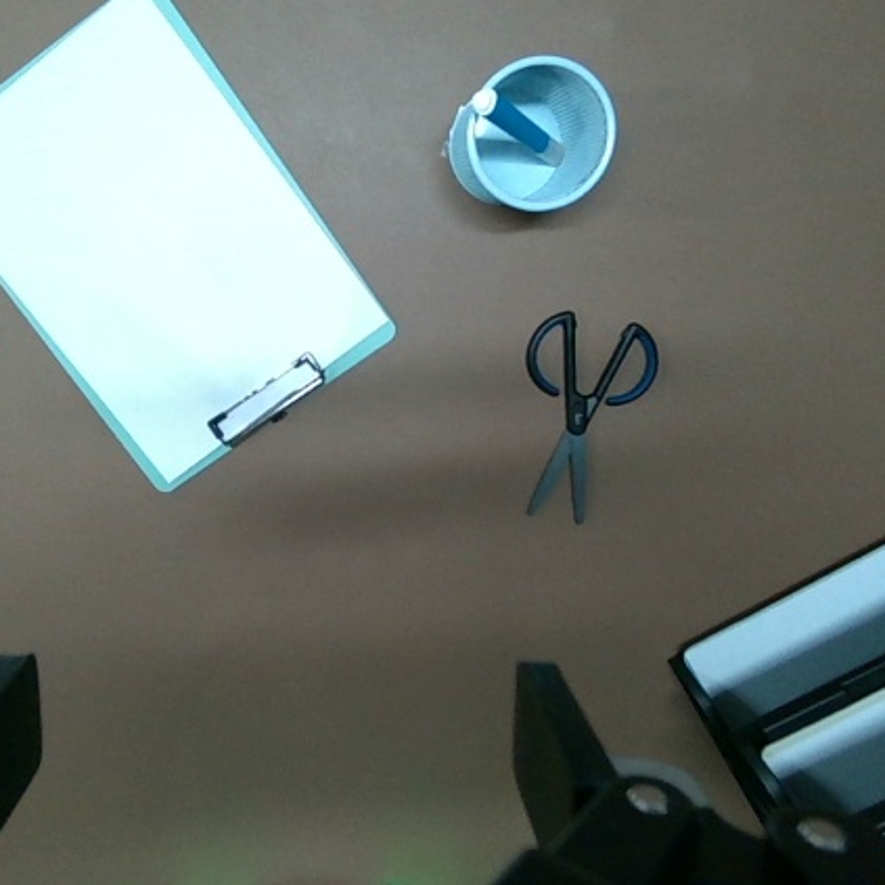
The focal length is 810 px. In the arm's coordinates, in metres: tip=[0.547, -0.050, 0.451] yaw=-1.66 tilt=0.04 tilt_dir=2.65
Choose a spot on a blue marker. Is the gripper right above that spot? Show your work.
Blue marker: pixel (488, 105)
Going straight down, the gripper lands at: (328, 372)
Offset right in the image ≈ 0.097 m
Offset up in the image ≈ 0.171 m
Image right, in the arm's axes = (cos(yaw), sin(yaw)) = (cos(-1.66), sin(-1.66)) = (-0.089, -0.996)
Image up, in the arm's axes = (-sin(yaw), cos(yaw)) = (0.996, -0.089)
Move = offset right × image right + offset up × image up = 0.097 × (-0.089, -0.996) + 0.171 × (0.996, -0.089) = (0.162, -0.112) m
Target = tip + move = (0.547, -0.050) + (0.162, -0.112) = (0.709, -0.162) m
Length of the move = √(0.162² + (-0.112)²) = 0.197 m
Lined up (within 0.02 m)? 0.197 ≥ 0.02, so no
